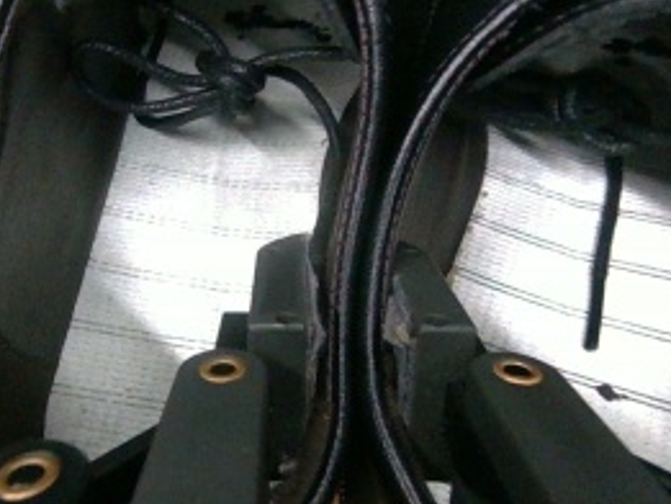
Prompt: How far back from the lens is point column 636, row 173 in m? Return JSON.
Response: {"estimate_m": 0.186}

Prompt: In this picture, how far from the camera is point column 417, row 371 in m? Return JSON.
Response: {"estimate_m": 0.080}

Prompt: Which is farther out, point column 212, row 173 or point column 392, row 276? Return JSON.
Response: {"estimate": "point column 212, row 173"}

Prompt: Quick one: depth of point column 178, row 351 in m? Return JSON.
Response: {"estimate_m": 0.167}

